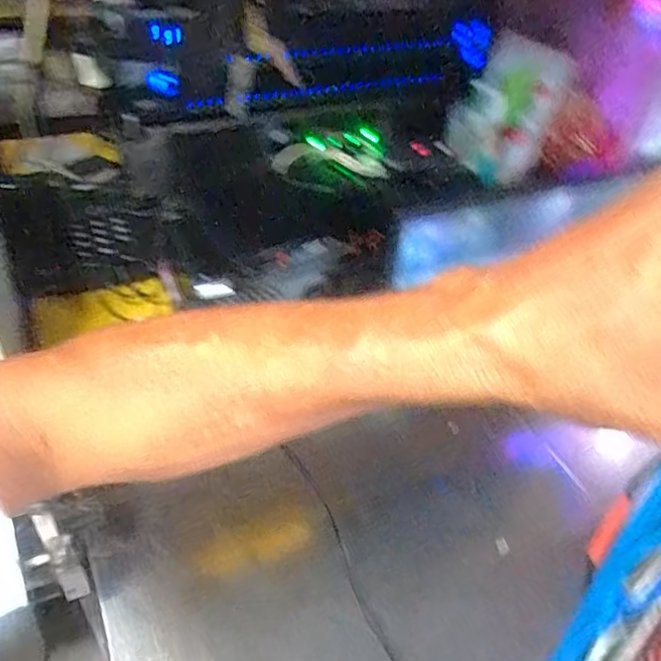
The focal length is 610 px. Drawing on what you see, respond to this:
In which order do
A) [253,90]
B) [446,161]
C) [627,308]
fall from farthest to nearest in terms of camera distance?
1. [446,161]
2. [253,90]
3. [627,308]

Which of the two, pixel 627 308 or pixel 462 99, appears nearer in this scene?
pixel 627 308

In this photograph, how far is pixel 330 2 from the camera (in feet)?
2.181

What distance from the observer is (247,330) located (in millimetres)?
265

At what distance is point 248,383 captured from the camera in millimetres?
255

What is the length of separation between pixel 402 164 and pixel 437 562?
47.1 cm

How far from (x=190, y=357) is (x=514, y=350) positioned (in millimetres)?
138

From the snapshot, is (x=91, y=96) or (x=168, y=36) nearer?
(x=168, y=36)

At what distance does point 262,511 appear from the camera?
33.93 inches

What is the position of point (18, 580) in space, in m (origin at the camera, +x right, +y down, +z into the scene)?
(-0.323, 0.259, 0.627)

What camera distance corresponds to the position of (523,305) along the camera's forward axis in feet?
0.692

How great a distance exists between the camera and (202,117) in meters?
0.654

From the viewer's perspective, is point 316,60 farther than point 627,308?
Yes

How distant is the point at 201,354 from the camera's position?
0.868ft

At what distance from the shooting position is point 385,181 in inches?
29.58

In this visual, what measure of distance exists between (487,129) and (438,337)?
0.577 meters

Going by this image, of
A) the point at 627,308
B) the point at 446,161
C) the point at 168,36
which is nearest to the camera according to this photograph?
the point at 627,308

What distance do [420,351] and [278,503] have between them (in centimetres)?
69.0

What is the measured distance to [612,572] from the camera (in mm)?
224

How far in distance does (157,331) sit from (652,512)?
216 millimetres

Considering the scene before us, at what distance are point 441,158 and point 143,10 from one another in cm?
36.7

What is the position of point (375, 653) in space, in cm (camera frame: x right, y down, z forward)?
(4.7, 34.0, 63.6)

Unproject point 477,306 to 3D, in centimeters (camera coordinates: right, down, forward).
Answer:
(5.4, -0.9, 22.1)
